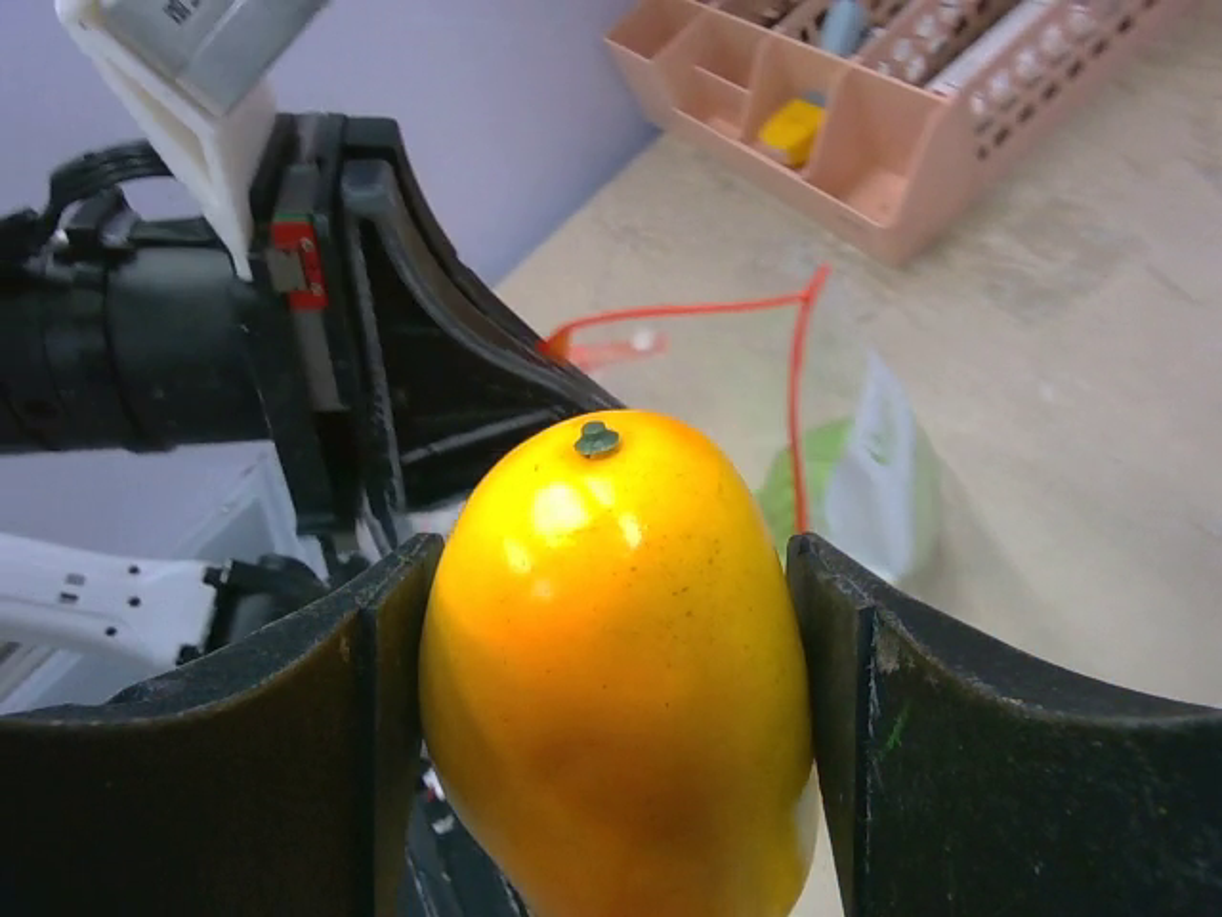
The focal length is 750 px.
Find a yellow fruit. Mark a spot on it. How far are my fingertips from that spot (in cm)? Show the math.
Where the fingertips would meet: at (618, 548), depth ≈ 15.0 cm
Yellow fruit: at (617, 715), depth ≈ 10.1 cm
Ahead = object depth - fingertip depth = 10.1 - 15.0 = -4.9 cm
Right of the fingertips ≈ 0.0 cm
Down from the fingertips ≈ 1.7 cm
Distance = sqrt(ahead^2 + right^2 + down^2) = sqrt((-4.9)^2 + 0.0^2 + 1.7^2) = 5.2 cm
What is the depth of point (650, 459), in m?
0.111
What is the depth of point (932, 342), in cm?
46.6
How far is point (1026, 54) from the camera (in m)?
0.441
